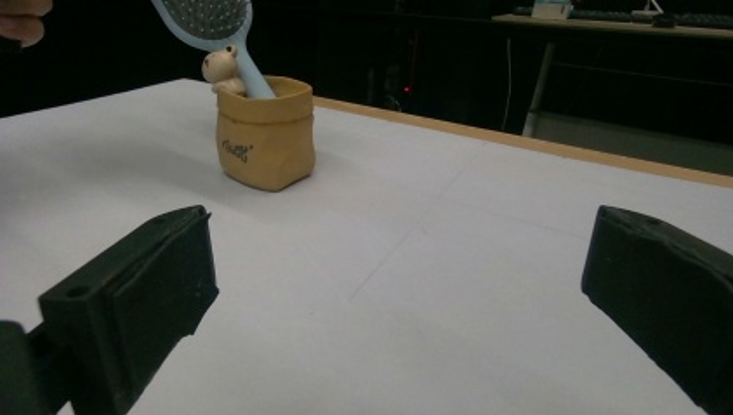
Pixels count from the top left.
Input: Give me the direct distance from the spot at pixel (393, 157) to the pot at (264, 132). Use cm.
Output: 14.2cm
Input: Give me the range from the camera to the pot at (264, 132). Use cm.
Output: 28.4cm
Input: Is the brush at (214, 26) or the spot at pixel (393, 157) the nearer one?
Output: the brush at (214, 26)
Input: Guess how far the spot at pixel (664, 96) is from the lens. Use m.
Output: 1.353m
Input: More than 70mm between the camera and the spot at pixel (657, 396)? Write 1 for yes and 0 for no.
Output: 1
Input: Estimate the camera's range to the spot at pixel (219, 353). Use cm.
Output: 17.7cm
